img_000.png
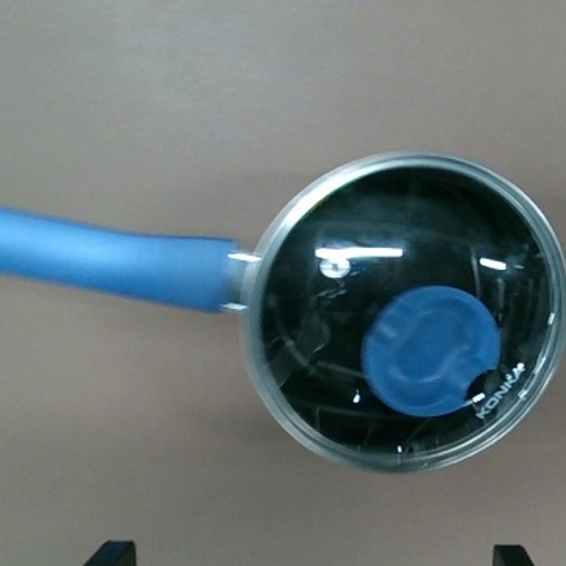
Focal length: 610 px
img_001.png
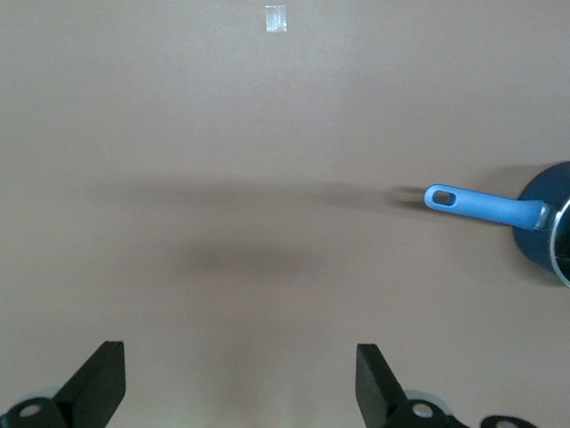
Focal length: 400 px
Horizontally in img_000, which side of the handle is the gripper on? Right.
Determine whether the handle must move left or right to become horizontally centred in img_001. Left.
